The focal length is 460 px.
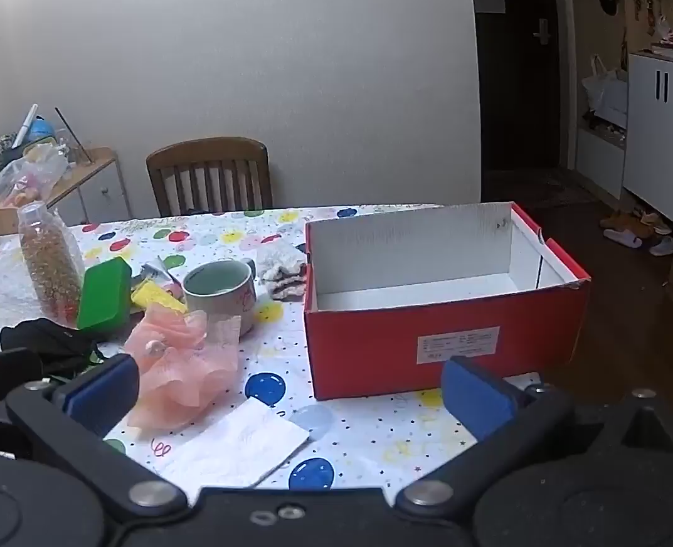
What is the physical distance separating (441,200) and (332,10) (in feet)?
2.44

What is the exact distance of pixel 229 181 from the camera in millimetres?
1534

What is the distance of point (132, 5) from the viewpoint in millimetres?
1248

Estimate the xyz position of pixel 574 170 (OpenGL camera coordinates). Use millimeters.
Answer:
(1694, 696, -2950)

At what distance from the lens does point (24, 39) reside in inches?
49.35

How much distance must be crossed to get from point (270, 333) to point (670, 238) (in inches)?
94.02

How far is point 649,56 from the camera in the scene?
1.83 m

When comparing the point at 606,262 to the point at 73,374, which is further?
the point at 606,262

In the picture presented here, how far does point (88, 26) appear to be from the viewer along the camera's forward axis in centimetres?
126.4

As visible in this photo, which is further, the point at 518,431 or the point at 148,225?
the point at 148,225

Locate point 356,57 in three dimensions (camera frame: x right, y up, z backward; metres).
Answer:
(0.074, 0.680, -1.372)

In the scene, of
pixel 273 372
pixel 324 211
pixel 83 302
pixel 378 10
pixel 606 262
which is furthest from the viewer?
pixel 606 262

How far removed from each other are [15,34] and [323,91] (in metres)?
1.17

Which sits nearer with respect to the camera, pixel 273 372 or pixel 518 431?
pixel 518 431

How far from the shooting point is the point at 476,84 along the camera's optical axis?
141.4 centimetres

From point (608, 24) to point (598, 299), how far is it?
2018 mm

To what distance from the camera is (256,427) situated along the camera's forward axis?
1.395ft

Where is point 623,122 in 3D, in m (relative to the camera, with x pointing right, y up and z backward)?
(1.779, 0.882, -2.360)

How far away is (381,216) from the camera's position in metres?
0.58

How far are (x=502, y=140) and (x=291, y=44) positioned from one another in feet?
6.90

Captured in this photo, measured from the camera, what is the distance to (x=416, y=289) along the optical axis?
61.8 centimetres

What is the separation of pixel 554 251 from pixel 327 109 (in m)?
1.13

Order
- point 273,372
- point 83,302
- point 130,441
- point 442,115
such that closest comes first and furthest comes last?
1. point 130,441
2. point 273,372
3. point 83,302
4. point 442,115
